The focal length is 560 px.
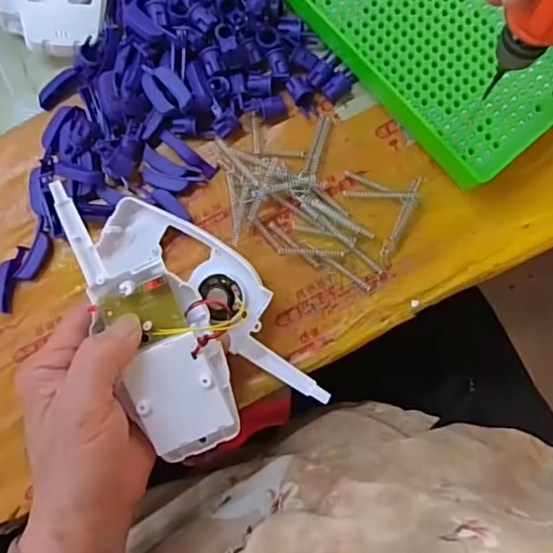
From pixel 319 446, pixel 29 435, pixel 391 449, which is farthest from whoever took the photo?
pixel 319 446

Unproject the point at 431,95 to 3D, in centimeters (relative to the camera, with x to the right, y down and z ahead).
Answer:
(9.7, -11.4, 34.4)

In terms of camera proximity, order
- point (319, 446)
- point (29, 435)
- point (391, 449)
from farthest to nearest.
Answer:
point (319, 446) > point (391, 449) > point (29, 435)

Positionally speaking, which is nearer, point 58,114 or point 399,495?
point 399,495

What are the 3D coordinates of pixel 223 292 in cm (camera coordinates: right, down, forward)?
(-3.2, 0.9, 33.8)

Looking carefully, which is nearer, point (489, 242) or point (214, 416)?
point (214, 416)

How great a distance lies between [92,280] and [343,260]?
150 mm

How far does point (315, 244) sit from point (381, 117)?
0.305 feet

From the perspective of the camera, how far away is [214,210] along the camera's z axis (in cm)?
35.8

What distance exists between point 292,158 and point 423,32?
0.115 meters

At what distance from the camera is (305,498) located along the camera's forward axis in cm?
33.7

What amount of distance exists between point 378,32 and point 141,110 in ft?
0.526

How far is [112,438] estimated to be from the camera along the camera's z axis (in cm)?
28.4

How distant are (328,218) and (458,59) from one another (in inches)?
5.11

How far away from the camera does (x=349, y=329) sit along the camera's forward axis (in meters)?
0.346

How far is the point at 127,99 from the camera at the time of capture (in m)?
0.355

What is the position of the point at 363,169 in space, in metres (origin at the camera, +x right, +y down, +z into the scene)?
(0.056, -0.070, 0.356)

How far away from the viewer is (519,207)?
351mm

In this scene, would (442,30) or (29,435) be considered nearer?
(29,435)

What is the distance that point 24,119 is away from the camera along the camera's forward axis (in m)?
0.375

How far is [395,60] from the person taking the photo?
1.136 ft

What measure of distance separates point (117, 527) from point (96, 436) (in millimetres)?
61

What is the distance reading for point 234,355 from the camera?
1.102 feet
